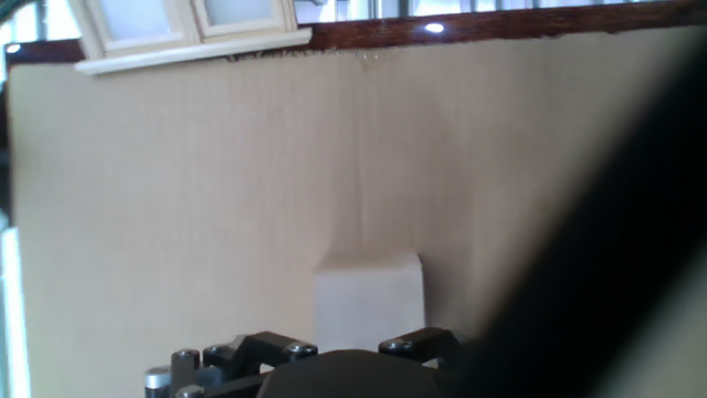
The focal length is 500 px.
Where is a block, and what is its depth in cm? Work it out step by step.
Position in the image: (368, 297)
Edge pixels: (312, 317), (423, 296)
Apparent size = √((423 - 312)² + (317 - 296)²) = 113 px
True size ≈ 5.8 cm
Depth = focal length · true size / apparent size = 500 · 5.8 / 113 = 25.7 cm
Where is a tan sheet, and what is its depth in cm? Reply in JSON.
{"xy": [221, 199], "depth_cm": 32.1}
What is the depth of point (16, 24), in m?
0.33
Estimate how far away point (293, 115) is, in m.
0.32
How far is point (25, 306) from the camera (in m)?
0.33
